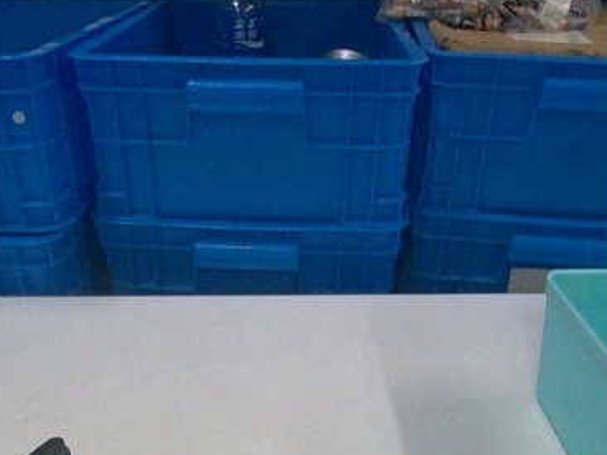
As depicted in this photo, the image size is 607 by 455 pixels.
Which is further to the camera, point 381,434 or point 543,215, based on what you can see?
point 543,215

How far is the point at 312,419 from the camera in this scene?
47.2cm

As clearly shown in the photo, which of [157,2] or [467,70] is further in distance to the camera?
[157,2]

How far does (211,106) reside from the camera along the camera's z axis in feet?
1.943

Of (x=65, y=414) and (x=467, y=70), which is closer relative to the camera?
(x=65, y=414)

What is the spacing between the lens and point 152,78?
596 millimetres

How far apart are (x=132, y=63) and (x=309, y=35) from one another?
42.8 centimetres

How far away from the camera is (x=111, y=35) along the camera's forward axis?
68.9 cm

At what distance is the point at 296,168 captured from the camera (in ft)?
2.076

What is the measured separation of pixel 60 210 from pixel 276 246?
0.204m

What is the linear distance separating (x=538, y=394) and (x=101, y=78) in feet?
1.468

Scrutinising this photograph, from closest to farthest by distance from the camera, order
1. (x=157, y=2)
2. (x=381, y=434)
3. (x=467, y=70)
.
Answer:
(x=381, y=434), (x=467, y=70), (x=157, y=2)

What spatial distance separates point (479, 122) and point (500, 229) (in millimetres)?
114

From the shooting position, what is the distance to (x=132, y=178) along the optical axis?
64.0cm

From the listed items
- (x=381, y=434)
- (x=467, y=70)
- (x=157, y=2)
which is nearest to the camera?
(x=381, y=434)

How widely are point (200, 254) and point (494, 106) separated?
1.026 feet

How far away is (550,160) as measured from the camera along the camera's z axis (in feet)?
2.176

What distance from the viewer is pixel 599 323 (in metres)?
0.481

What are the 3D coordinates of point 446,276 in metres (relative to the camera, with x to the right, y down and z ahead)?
(0.153, 0.053, 0.718)

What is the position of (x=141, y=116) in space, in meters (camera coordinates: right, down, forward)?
(-0.146, -0.099, 0.613)

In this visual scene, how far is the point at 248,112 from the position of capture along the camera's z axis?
608 millimetres

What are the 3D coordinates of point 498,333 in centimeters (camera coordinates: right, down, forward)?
(16.9, 9.3, 57.5)

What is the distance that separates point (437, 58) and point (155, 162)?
0.277 meters
